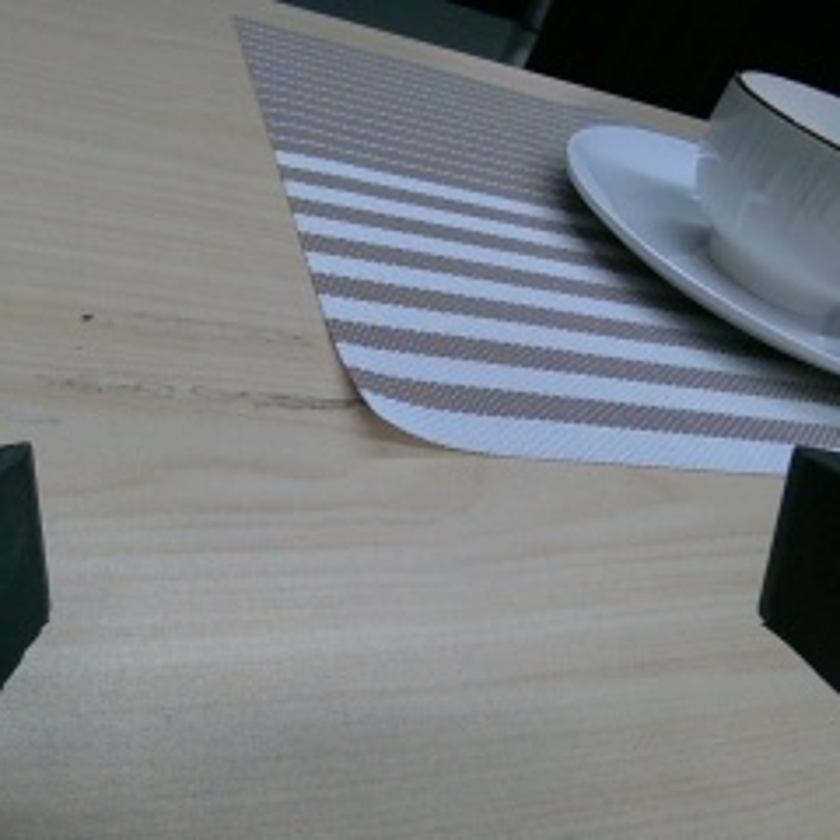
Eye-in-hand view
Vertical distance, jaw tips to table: 4.4 cm.
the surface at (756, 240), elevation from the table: 2.9 cm.
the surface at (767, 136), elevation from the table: 6.2 cm.
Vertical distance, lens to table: 12.0 cm.
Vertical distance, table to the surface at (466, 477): 0.0 cm.
